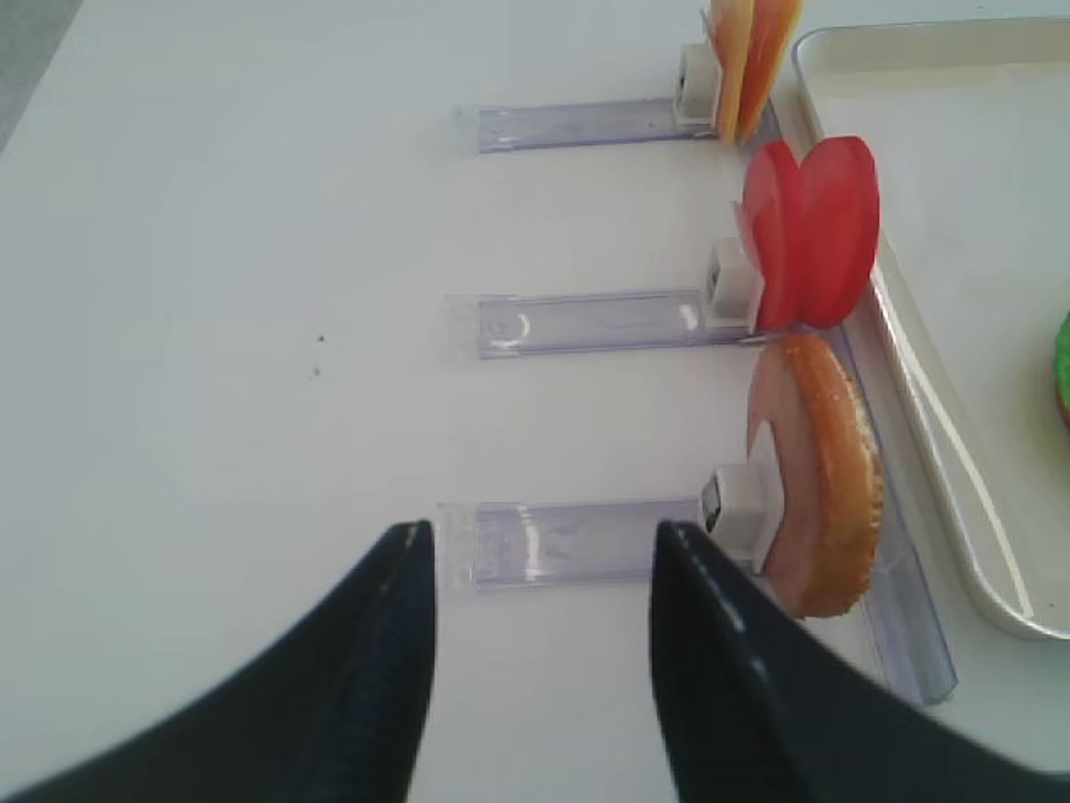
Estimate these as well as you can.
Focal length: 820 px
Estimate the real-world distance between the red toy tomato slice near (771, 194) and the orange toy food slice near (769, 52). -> Around 11.8 centimeters.
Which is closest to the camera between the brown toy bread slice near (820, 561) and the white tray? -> Going with the brown toy bread slice.
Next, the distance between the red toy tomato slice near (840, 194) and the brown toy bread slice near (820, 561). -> It comes to 16.2 centimeters.
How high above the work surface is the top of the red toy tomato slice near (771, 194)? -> Its top is 8.3 centimeters up.
